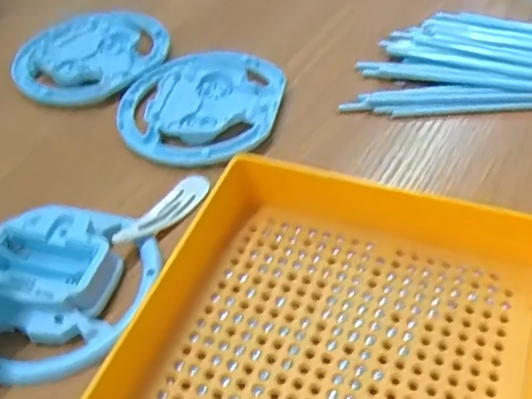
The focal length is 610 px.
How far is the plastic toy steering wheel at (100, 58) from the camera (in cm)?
41.6
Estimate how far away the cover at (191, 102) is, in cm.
37.7
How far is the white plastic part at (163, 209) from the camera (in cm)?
31.8
